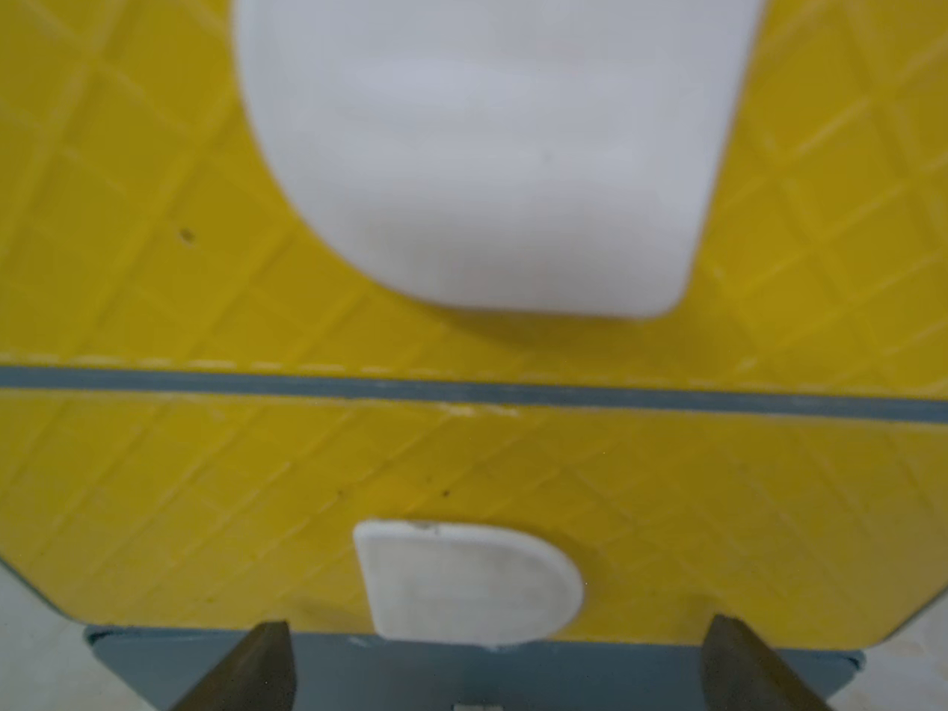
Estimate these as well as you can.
**Question:** Tell me the end-effector-frame translation to the drawer fronts at (28, 138).
Options: right by 5.0cm, down by 8.2cm and back by 0.7cm | left by 5.0cm, up by 8.2cm and back by 0.7cm | left by 5.0cm, down by 8.2cm and back by 0.7cm | right by 5.0cm, up by 8.2cm and back by 0.7cm
**Answer:** left by 5.0cm, up by 8.2cm and back by 0.7cm

